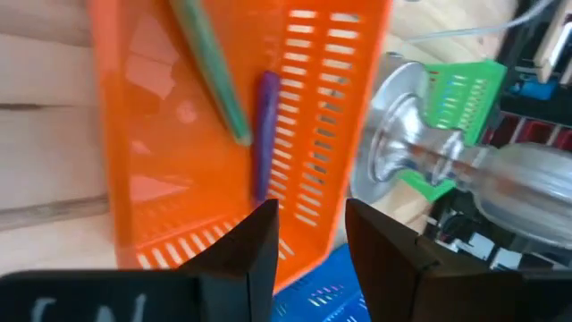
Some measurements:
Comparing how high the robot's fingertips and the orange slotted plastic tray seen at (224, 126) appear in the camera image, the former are lower.
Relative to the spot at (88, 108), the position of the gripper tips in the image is lower.
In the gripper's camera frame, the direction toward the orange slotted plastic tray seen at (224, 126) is up.
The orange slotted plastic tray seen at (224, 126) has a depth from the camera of 15 cm.
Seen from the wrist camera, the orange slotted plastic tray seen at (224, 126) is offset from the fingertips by 4 cm to the left.
